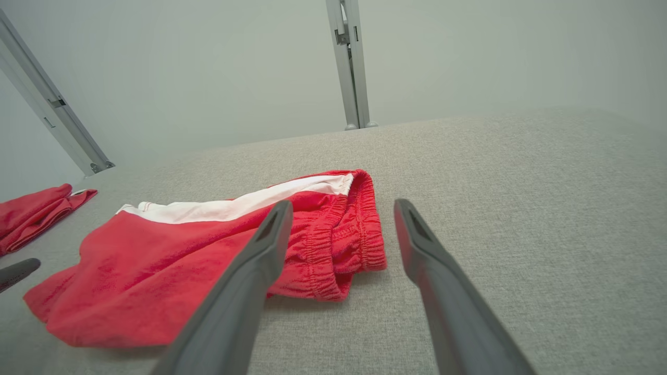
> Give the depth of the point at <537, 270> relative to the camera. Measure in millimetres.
The depth is 191 millimetres.
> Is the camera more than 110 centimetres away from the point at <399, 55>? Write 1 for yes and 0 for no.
0
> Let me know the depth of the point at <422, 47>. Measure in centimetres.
The point at <422, 47> sits about 66.7 centimetres away.
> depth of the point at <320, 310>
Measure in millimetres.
Looks like 198 millimetres.
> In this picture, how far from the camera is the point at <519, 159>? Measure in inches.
It's about 11.8 inches away.
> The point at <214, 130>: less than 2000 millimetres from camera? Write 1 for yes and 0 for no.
1
